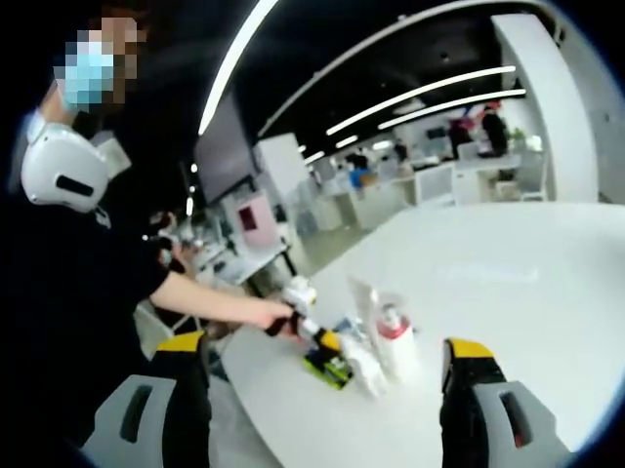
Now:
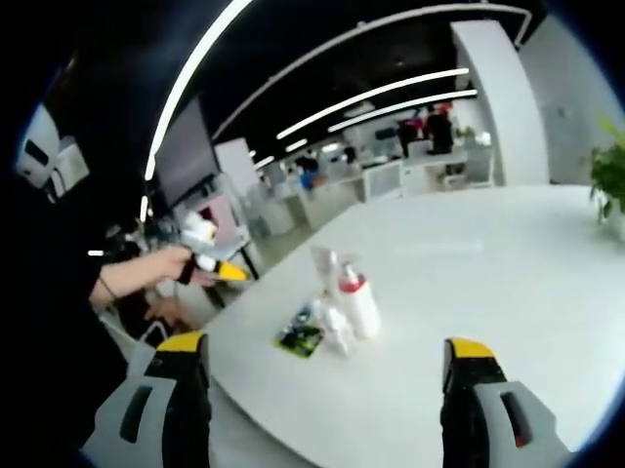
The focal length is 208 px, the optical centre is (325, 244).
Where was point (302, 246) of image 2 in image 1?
[344, 257]
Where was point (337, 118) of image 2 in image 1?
[387, 115]
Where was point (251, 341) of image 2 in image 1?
[279, 358]
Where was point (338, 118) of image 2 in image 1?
[388, 115]
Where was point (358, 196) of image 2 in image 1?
[409, 198]
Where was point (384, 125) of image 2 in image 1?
[434, 123]
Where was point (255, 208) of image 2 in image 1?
[304, 203]
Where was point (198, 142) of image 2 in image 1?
[236, 143]
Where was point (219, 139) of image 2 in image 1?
[266, 134]
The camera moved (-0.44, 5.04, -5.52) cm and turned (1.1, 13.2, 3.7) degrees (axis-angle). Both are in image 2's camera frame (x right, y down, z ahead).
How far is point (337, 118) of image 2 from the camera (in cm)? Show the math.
In image 1: (387, 115)
Lens distortion: too large to triangulate
Estimated depth ≈ 475.5 cm
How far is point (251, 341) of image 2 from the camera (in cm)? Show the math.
In image 1: (279, 358)
Lens distortion: too large to triangulate
Estimated depth ≈ 44.8 cm
